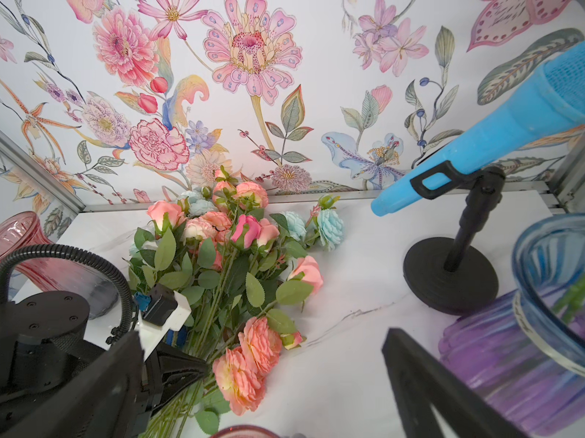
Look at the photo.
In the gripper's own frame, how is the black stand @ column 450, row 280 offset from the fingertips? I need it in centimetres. right by 26.6, down by 15.1 and forward by 20.9
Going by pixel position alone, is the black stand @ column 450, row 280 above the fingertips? Yes.
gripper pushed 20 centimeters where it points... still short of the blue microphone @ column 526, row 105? No.
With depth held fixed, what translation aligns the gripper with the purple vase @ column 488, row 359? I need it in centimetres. right by 21.6 and down by 13.7
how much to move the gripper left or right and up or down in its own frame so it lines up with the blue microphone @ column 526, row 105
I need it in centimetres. right by 19.0 and up by 7.2
